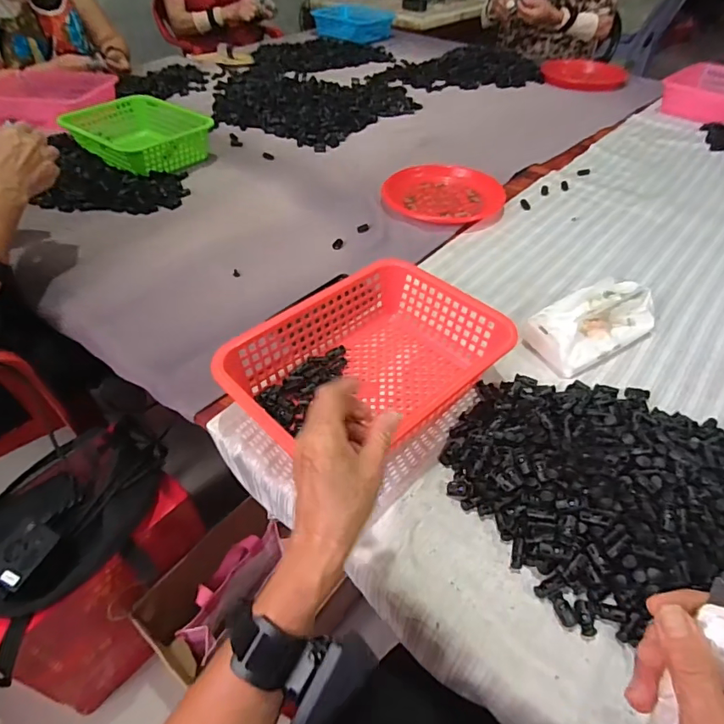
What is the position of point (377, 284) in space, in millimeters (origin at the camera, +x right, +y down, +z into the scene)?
(21, -103, 651)

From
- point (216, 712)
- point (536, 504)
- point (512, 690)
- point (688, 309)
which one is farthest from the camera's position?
point (688, 309)

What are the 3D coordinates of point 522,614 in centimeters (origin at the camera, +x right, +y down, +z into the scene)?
(13.8, 21.7, 42.3)

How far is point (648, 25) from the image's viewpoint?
2183mm

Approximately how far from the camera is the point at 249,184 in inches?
37.90

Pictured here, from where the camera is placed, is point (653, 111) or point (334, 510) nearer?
point (334, 510)

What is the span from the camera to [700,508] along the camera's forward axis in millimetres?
442

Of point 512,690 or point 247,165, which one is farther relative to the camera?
point 247,165

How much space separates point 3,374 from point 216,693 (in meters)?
0.62

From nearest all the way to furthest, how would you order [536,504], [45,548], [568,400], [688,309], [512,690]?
[512,690] → [536,504] → [568,400] → [45,548] → [688,309]

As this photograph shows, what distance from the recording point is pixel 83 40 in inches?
55.30

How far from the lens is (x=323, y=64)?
150.5 cm

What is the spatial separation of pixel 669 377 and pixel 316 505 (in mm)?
504

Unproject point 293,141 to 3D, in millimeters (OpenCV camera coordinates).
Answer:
(-151, -489, 1090)

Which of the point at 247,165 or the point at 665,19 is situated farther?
the point at 665,19

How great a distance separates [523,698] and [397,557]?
144 mm

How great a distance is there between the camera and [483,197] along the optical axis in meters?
0.91

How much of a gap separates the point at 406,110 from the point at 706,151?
27.34 inches

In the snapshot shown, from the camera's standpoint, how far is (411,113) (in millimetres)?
1250

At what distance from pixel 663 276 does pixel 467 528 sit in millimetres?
548

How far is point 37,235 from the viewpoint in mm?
811

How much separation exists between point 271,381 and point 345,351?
4.07 inches

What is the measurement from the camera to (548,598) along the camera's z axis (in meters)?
0.43
